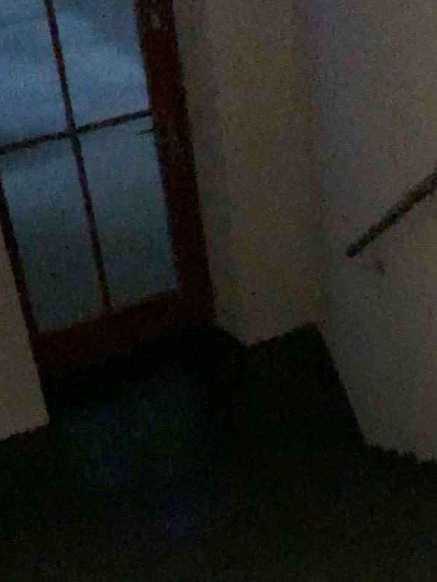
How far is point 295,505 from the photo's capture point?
3.08 metres

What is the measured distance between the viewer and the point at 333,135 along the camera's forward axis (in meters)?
4.31

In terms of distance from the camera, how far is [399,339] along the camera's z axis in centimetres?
374

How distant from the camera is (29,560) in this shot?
254 centimetres
